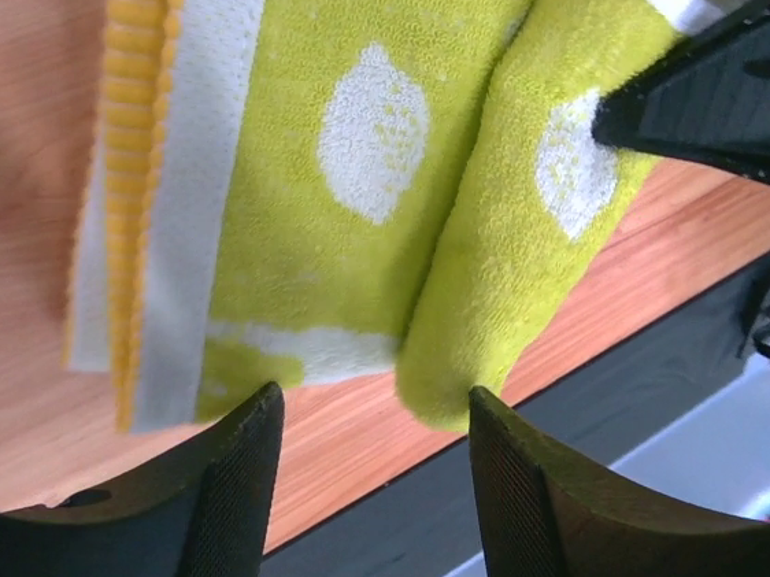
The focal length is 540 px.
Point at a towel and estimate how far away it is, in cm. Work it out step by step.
Position in the image: (347, 185)
Endpoints: (81, 212), (622, 212)
Size in pixels = 622 - 81 = 541 px
Real size ~ 13.0 cm
Distance = focal length * real size / size in pixels = 540 * 13.0 / 541 = 13.0 cm
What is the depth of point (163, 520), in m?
0.068
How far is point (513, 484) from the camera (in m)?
0.101
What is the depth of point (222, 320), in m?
0.123
